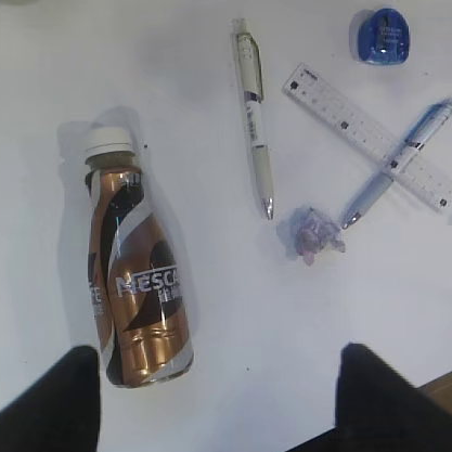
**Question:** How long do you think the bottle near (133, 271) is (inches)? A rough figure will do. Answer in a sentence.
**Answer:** Taking its longest dimension, the bottle near (133, 271) measures about 6 in.

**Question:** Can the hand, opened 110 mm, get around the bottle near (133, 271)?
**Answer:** yes

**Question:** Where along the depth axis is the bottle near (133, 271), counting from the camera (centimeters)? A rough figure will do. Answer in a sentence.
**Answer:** The range from the camera to the bottle near (133, 271) is 32 cm.

